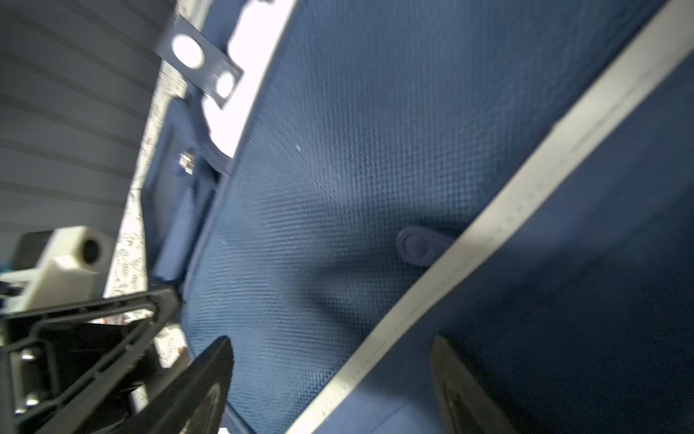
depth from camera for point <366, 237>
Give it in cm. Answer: ~10.2 centimeters
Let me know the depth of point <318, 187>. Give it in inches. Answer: ~4.3 inches
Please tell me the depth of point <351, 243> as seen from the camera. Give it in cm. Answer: ~10.5 centimeters
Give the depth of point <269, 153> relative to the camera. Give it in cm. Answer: ~12.2 centimeters
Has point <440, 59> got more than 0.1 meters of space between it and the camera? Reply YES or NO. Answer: NO
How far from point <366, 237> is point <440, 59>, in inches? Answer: ~2.5 inches
